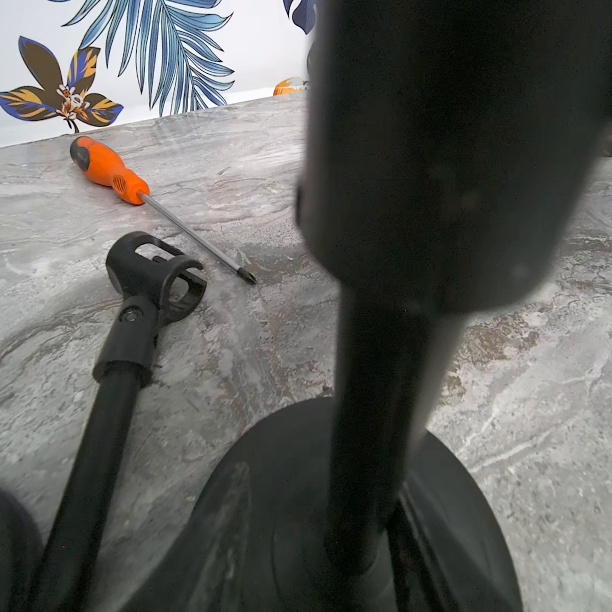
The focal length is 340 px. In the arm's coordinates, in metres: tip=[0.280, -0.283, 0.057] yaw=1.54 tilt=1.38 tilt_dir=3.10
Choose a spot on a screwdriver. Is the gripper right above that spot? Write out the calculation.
Screwdriver: pixel (109, 169)
Spot straight below the gripper: (319, 482)
Gap right in the image ≈ -0.182 m
Gap up in the image ≈ 0.253 m
Image right, in the arm's axes = (cos(yaw), sin(yaw)) = (cos(1.54), sin(1.54)) = (0.031, 1.000)
Image up, in the arm's axes = (-sin(yaw), cos(yaw)) = (-1.000, 0.031)
Move = gap right × image right + gap up × image up = -0.182 × (0.031, 1.000) + 0.253 × (-1.000, 0.031) = (-0.259, -0.174) m
Goal = tip + move = (0.280, -0.283) + (-0.259, -0.174) = (0.021, -0.457) m
Length of the move = √((-0.259)² + (-0.174)²) = 0.312 m
Lined up (within 0.02 m)? 0.312 ≥ 0.02, so no
